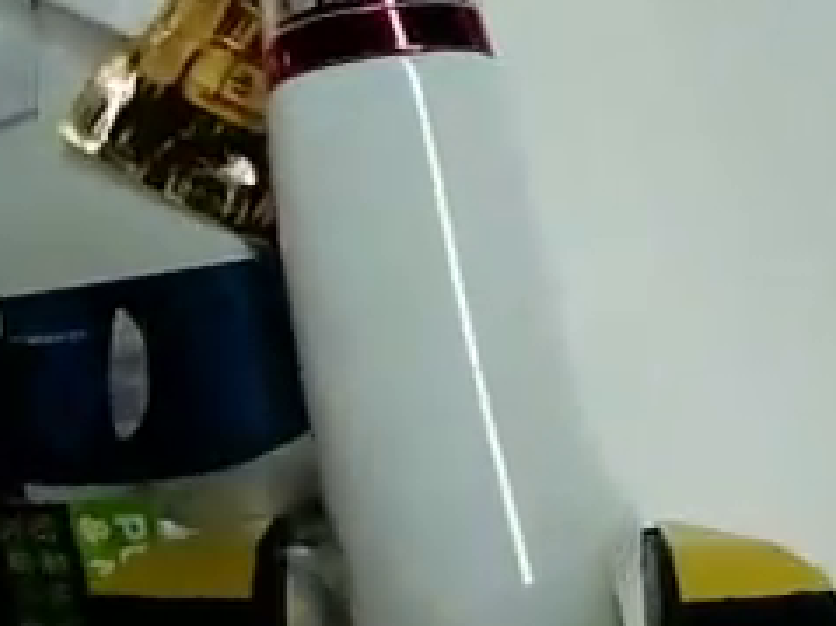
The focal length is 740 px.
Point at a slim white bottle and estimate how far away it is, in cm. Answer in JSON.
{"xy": [484, 526], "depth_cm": 9.2}
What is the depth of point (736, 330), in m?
0.139
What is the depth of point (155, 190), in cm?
14.4
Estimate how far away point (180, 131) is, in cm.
14.4
